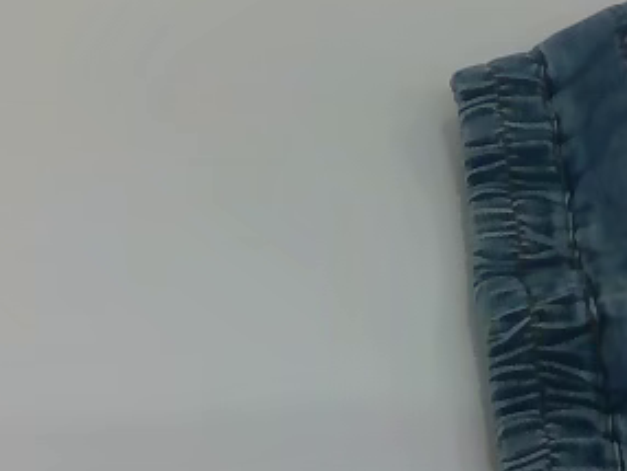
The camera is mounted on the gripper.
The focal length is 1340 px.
Question: How far does pixel (281, 125) lie from the point of view of this shot? Measure in mm.
Answer: 597

Question: How far does pixel (222, 395) lie from the point of view of this shot? Measure in mm.
Answer: 509

Question: How far does pixel (549, 364) lie from the point of view of this shot? Measure in mm.
Answer: 486

Question: How far does pixel (356, 25) lie from the point of view of this shot? Measure in mm.
Answer: 636

Question: How far does pixel (163, 182) lie from the point of view of this shot? Measure in mm.
Answer: 578

